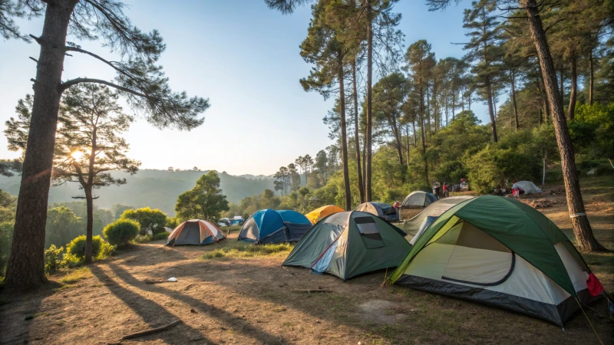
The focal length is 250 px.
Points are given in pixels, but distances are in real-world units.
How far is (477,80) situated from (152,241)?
2790 cm

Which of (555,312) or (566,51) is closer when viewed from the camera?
(555,312)

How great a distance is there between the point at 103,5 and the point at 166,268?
7442 mm

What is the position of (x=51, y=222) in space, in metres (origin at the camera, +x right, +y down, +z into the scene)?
(-46.02, 9.07, 45.97)

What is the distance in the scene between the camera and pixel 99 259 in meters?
11.3

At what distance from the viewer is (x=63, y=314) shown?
163 inches

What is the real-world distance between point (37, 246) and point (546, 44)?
12875mm

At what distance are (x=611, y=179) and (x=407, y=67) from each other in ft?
54.8

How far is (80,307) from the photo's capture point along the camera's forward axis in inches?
178

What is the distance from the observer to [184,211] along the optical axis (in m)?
27.8

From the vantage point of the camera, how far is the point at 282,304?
14.2 feet

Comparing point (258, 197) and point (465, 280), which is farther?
point (258, 197)

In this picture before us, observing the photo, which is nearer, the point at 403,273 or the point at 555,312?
the point at 555,312

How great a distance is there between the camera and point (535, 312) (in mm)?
3455

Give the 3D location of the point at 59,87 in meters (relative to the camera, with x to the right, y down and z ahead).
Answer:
(-5.82, -2.01, 5.99)

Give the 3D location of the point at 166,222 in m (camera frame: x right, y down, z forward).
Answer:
(-12.31, 4.42, 22.41)

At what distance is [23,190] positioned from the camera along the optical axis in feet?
17.6

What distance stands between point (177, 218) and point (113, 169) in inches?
703

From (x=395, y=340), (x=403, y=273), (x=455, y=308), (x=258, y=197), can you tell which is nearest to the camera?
(x=395, y=340)

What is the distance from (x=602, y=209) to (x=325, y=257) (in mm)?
11717

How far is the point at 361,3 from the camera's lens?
10.4m

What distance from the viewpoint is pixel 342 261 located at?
221 inches

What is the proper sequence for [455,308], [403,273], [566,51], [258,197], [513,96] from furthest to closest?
[258,197], [513,96], [566,51], [403,273], [455,308]
